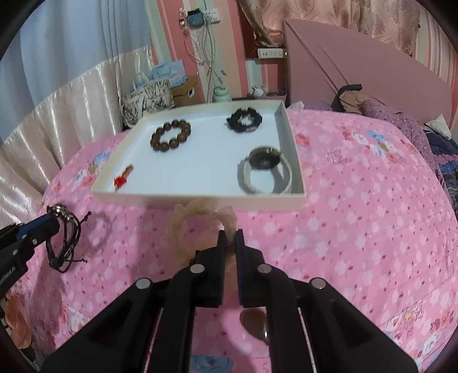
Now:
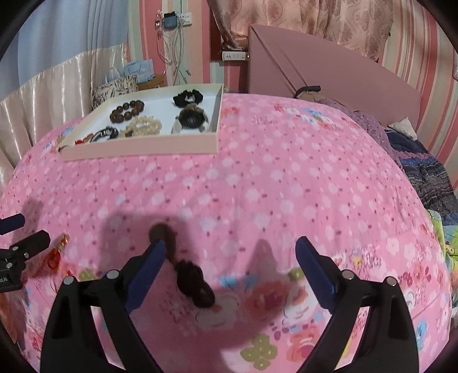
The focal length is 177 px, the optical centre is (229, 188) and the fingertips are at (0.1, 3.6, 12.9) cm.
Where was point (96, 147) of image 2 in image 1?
[148, 198]
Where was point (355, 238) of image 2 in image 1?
[411, 297]
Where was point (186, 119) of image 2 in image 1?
[258, 161]
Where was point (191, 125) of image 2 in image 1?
[264, 167]
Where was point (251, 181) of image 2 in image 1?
[338, 250]
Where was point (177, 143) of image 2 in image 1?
[259, 203]
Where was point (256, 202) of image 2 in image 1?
[343, 276]
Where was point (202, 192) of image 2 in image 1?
[291, 268]
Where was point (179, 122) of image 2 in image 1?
[249, 163]
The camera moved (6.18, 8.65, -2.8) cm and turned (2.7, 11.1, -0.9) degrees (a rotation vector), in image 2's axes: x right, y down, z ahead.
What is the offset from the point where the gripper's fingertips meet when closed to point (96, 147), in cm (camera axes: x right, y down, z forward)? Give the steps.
In image 1: (148, 198)
Lens distortion: too large to triangulate
Estimated depth ≈ 22.0 cm
Right of the camera ≈ -21.4 cm
Down from the camera ≈ -6.6 cm
From the fingertips = (right, down, depth) − fingertips = (-21.4, -6.6, 22.0) − (0.1, 3.6, 12.9) = (-21.5, -10.2, 9.1) cm
Between the fingers? no
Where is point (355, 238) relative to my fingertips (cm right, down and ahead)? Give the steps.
In image 1: (411, 297)
Lens distortion: too large to triangulate
Estimated depth ≈ 14.9 cm
Right of the camera ≈ 13.6 cm
Down from the camera ≈ 5.4 cm
From the fingertips = (right, down, depth) − fingertips = (13.6, 5.4, 14.9) − (0.1, 3.6, 12.9) = (13.5, 1.8, 2.0) cm
Between the fingers? no
